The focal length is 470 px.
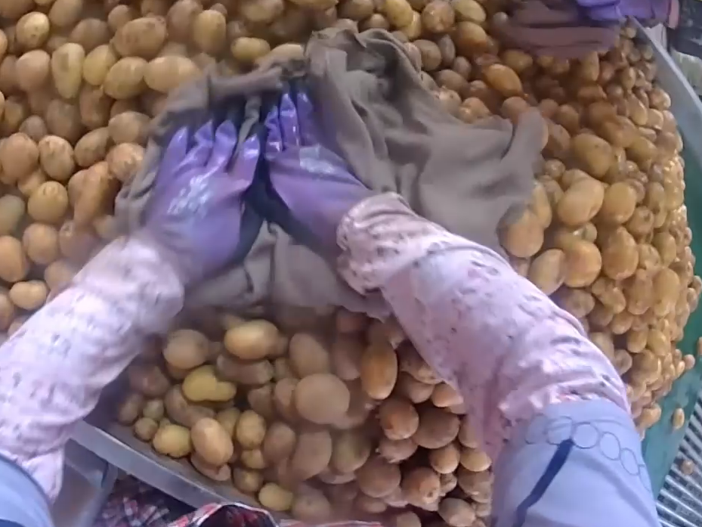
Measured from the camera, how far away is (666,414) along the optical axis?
76.4 centimetres

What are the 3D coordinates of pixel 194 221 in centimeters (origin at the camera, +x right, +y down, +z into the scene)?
(-12.8, -3.5, 36.5)

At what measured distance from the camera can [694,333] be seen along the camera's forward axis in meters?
0.808

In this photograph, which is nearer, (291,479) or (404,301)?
(404,301)

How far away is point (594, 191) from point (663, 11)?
1.119 feet

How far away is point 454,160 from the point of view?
0.409 metres

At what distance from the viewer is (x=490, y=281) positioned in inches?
12.37

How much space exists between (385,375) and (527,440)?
0.673ft

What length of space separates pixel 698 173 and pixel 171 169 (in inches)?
39.36

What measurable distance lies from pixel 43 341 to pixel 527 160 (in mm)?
428

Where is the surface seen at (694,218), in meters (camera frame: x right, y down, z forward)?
(0.770, -0.097, 0.823)

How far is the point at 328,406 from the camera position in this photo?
401mm

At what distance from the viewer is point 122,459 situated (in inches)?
14.74

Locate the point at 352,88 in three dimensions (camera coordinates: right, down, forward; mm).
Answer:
(3, -163, 412)

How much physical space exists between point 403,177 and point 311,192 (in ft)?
0.295

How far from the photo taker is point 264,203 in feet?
1.363

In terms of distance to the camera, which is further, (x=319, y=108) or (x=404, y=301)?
(x=319, y=108)

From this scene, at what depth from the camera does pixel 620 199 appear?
433 millimetres

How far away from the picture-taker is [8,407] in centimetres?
21.7

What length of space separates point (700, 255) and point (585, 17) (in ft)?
2.144
